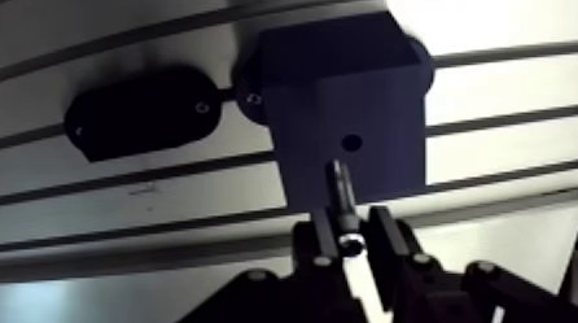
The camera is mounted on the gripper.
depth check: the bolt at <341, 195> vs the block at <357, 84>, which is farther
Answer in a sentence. Of the pair the bolt at <341, 195> and the block at <357, 84>, the one farther out is the block.
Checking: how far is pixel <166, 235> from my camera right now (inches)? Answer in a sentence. The z-distance from the camera to pixel <166, 235> is 14.6 in.
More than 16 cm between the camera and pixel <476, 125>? Yes.
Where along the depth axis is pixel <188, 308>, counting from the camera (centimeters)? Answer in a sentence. Pixel <188, 308> appears at a camera distance of 40.9 cm.
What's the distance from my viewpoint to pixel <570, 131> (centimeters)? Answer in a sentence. The estimated depth of pixel <570, 131> from the camera is 32.1 cm.
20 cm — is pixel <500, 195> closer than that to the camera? No.
